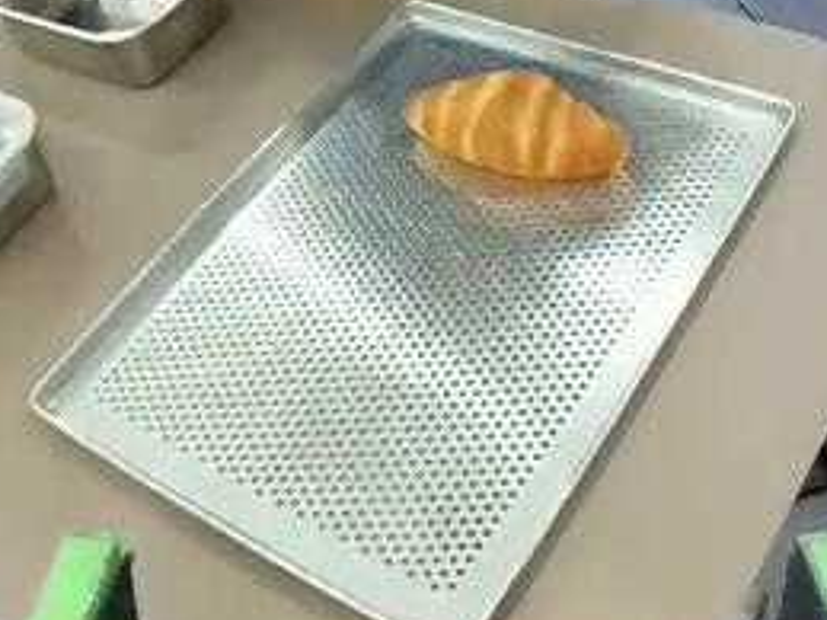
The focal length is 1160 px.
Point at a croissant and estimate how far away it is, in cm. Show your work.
Location: (502, 123)
Edge pixels: (410, 126), (617, 126)
Size in pixels = 617 - 410 = 207 px
Real size ≈ 13.3 cm
Depth = focal length * real size / size in pixels = 1160 * 13.3 / 207 = 74.5 cm
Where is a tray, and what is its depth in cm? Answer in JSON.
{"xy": [375, 362], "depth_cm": 64.1}
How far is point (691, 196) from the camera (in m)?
0.688
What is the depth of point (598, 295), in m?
0.649
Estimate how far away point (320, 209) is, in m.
0.727
